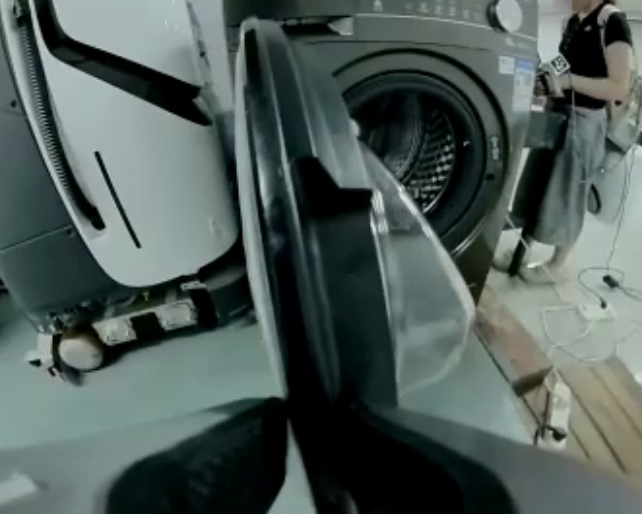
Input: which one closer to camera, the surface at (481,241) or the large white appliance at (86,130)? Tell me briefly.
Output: The large white appliance at (86,130), I think.
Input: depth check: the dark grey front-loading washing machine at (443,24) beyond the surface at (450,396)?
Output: no
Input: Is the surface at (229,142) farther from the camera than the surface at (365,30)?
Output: yes
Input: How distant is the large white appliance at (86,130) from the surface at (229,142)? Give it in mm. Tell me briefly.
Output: Best guess: 367 millimeters.
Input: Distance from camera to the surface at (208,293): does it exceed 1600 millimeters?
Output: no
